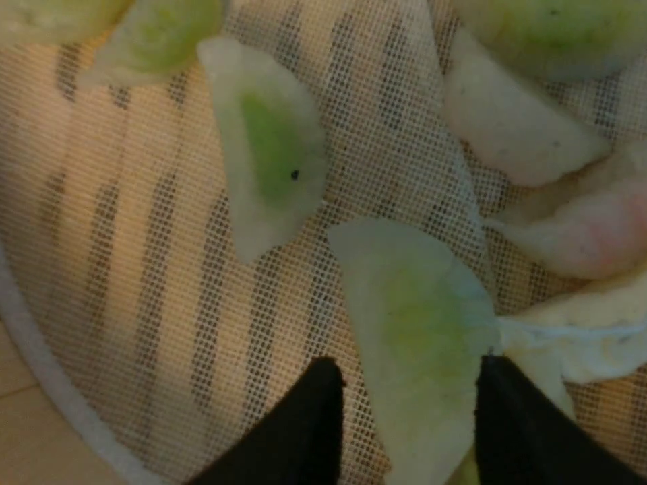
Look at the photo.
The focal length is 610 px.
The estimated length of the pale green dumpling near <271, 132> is forty-five millimetres.
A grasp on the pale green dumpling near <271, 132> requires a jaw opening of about twenty-three millimetres.
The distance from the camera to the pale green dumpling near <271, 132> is one hundred thirty-six millimetres.
